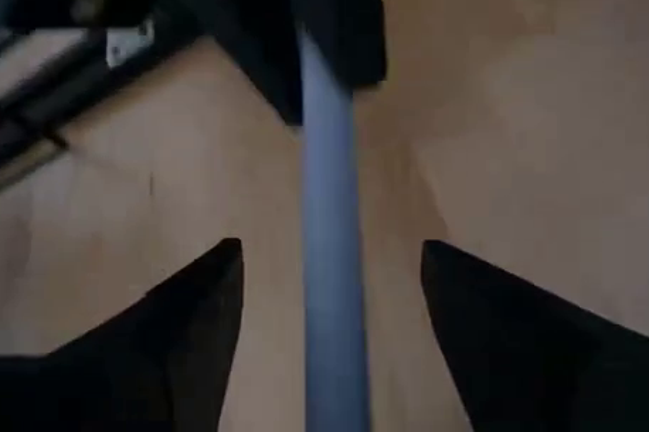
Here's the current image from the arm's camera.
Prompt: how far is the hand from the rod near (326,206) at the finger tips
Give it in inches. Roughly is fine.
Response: 1

